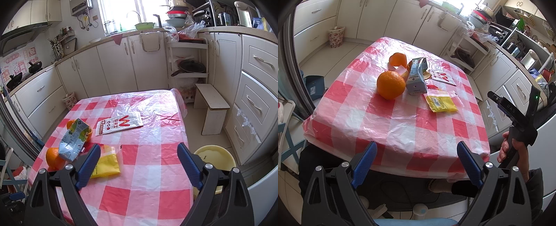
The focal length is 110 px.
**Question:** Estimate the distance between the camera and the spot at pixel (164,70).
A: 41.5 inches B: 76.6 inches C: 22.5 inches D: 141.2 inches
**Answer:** A: 41.5 inches

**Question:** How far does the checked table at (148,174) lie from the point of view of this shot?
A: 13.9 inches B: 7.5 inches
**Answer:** B: 7.5 inches

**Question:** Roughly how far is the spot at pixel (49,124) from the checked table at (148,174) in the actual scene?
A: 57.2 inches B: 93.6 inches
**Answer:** A: 57.2 inches

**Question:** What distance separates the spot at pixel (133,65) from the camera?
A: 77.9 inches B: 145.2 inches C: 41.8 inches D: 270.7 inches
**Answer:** C: 41.8 inches

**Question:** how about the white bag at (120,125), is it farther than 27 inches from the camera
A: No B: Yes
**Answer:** A: No

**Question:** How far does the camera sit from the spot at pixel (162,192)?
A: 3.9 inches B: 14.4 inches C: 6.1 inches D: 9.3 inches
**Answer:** C: 6.1 inches

